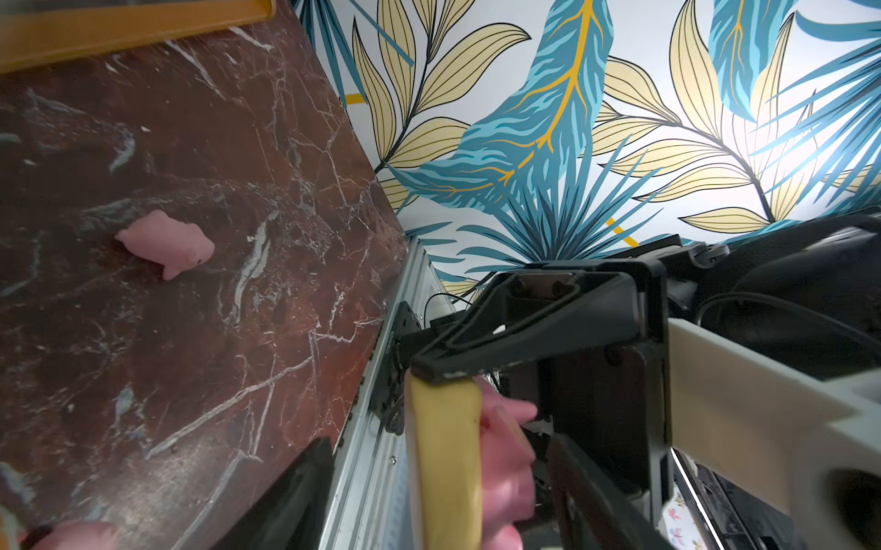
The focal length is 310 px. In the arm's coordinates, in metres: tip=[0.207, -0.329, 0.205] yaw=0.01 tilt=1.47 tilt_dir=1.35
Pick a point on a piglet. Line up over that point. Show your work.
Piglet: at (167, 243)
Spot straight below the gripper: (73, 521)
Gap right in the picture ~ -0.058 m (measured in the arm's xy plane; from this camera angle, the point appears right of the landing spot)
Gap up in the picture ~ 0.125 m
Picture right, in the arm's axes = (cos(yaw), sin(yaw)) = (cos(0.01), sin(0.01)) = (1.000, 0.010)
Picture up, in the arm's axes = (-sin(yaw), cos(yaw)) = (-0.010, 1.000)
Move = gap right * picture right + gap up * picture up = -0.058 * (1.000, 0.010) + 0.125 * (-0.010, 1.000) = (-0.059, 0.124) m
Goal = tip + move = (0.207, -0.329) + (-0.059, 0.124) = (0.148, -0.205) m
Distance to move = sqrt((-0.059)**2 + 0.124**2) = 0.137 m
Lined up to begin with (within 0.02 m)? 0.137 >= 0.02, so no
